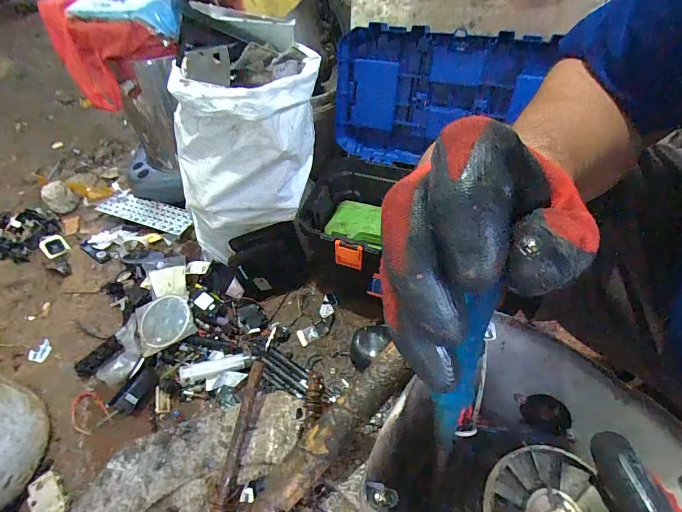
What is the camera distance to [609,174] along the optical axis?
32.5cm

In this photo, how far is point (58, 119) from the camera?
1417 mm

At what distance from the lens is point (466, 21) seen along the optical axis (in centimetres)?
71.4

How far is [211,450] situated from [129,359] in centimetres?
53.3

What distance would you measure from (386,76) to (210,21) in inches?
14.04

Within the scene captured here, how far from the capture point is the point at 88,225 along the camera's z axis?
1055mm

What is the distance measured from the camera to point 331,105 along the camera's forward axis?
86.9 centimetres

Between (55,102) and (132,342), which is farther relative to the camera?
(55,102)

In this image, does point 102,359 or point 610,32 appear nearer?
point 610,32

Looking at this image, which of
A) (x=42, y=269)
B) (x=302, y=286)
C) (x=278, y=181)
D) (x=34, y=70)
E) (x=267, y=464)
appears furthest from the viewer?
(x=34, y=70)

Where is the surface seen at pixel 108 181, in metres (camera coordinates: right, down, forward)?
(-0.752, -0.240, 1.186)

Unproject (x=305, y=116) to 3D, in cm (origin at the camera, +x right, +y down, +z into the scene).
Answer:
(-6.7, -26.0, 68.2)

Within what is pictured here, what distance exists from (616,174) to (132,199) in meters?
1.134

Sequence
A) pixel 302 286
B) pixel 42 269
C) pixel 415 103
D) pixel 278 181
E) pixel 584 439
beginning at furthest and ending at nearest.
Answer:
pixel 42 269, pixel 302 286, pixel 415 103, pixel 278 181, pixel 584 439

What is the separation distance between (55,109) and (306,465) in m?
1.699

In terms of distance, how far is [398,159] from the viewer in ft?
2.780

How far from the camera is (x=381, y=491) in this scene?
185mm

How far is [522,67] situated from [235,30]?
0.534 m

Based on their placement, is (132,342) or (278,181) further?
(132,342)

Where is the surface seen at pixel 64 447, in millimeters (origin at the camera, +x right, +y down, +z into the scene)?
(-527, 365, 701)

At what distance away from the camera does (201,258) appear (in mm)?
895

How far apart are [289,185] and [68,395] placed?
62.4cm

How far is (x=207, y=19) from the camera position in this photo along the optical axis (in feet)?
2.179
